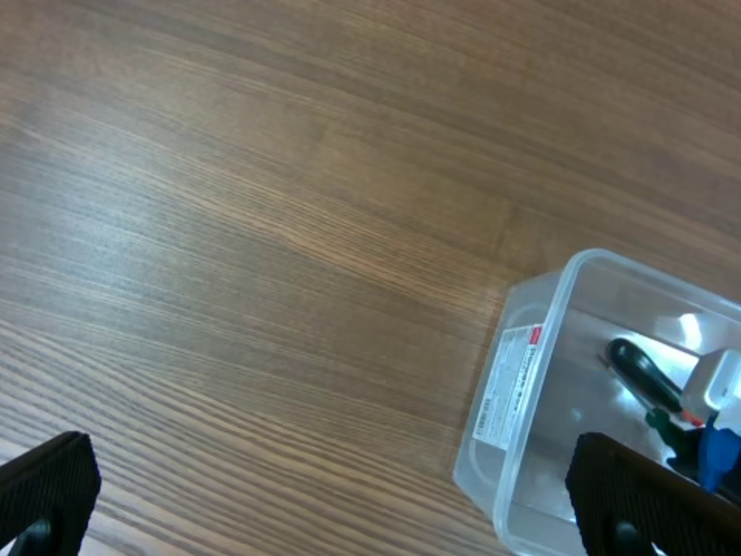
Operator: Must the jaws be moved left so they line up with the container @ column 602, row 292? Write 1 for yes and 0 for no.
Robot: 0
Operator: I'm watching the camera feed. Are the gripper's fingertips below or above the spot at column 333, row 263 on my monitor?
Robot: The gripper's fingertips appear below the spot at column 333, row 263 in the image.
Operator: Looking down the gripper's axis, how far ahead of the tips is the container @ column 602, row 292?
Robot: Estimated 283 mm.
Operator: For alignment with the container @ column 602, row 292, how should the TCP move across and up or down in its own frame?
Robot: You'd move 211 mm right and 112 mm down.
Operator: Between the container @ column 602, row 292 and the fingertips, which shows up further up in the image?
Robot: The container @ column 602, row 292 is further up in the image.
